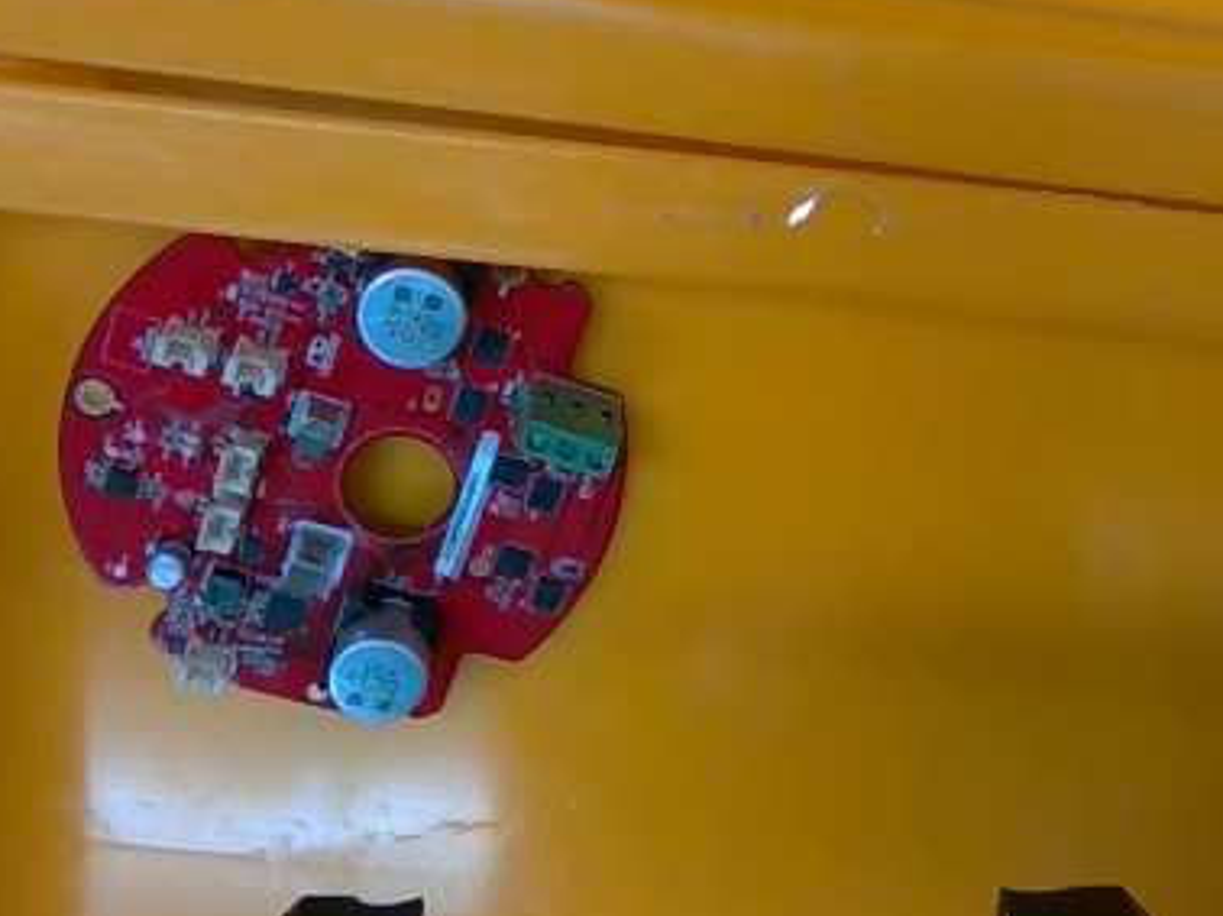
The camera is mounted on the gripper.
Question: Could you tell me the width of the green connector in cm?
Answer: 1.7 centimetres

